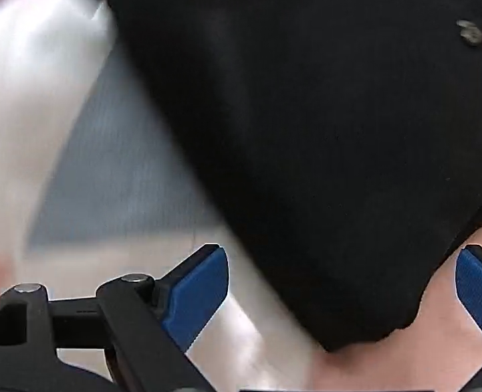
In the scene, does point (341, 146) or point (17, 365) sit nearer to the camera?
point (17, 365)

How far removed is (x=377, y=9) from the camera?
23.8 cm

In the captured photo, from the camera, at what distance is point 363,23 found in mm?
231

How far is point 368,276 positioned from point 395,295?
15mm

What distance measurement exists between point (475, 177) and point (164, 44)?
15.7 centimetres

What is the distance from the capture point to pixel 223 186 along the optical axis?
192 mm

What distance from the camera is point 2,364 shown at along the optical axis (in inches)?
2.59

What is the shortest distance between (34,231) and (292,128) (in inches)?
4.22

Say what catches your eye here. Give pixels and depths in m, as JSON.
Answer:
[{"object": "garment", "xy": [363, 104], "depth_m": 0.214}]

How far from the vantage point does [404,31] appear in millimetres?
239

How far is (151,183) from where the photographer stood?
192 mm

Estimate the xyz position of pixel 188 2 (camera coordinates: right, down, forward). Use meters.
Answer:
(-0.025, -0.081, 0.201)

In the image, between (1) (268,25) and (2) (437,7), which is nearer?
(1) (268,25)

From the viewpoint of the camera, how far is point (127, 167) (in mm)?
190

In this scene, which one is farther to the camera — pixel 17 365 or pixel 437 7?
pixel 437 7

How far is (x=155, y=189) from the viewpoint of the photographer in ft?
0.628

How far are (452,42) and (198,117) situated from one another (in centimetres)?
15.6

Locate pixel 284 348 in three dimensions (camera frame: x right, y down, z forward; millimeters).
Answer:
(15, 59, 189)
